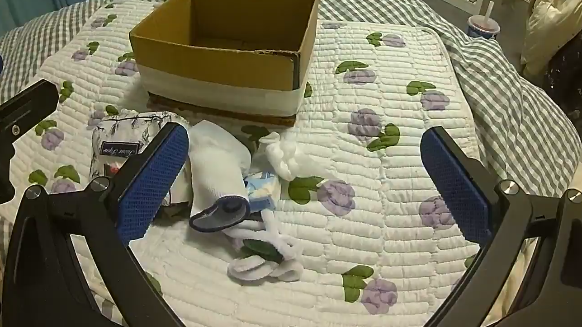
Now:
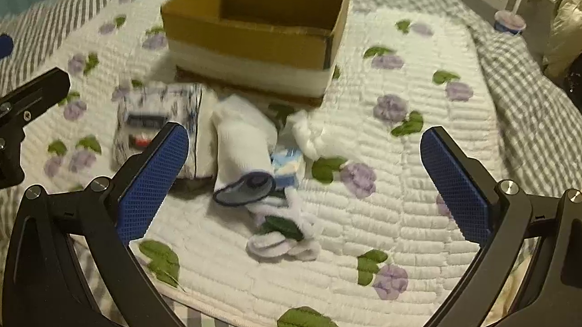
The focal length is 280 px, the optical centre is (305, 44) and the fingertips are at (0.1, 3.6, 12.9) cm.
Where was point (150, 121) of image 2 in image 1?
[123, 150]
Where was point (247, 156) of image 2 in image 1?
[220, 181]
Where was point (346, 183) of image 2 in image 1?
[323, 202]
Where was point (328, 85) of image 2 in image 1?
[299, 103]
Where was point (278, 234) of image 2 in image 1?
[257, 257]
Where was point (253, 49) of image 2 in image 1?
[222, 72]
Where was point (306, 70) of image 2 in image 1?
[276, 90]
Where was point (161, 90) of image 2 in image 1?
[132, 118]
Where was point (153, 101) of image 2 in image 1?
[125, 129]
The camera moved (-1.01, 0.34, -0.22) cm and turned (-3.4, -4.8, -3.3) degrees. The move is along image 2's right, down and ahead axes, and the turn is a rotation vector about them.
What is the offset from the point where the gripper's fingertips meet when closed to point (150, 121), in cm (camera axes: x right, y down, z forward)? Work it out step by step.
Same point in image 1: (123, 150)
Lens distortion: too large to triangulate
Depth ≈ 22.2 cm
Right of the camera ≈ -14.2 cm
Down from the camera ≈ 7.1 cm
From the fingertips = (right, down, depth) − fingertips = (-14.2, 7.1, 22.2) − (0.1, 3.6, 12.9) = (-14.3, 3.5, 9.3) cm
Between the fingers? no
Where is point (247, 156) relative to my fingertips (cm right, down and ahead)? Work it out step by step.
Same point in image 1: (220, 181)
Lens distortion: too large to triangulate
Depth ≈ 20.9 cm
Right of the camera ≈ -4.7 cm
Down from the camera ≈ 9.0 cm
From the fingertips = (right, down, depth) − fingertips = (-4.7, 9.0, 20.9) − (0.1, 3.6, 12.9) = (-4.8, 5.4, 8.0) cm
Between the fingers? no
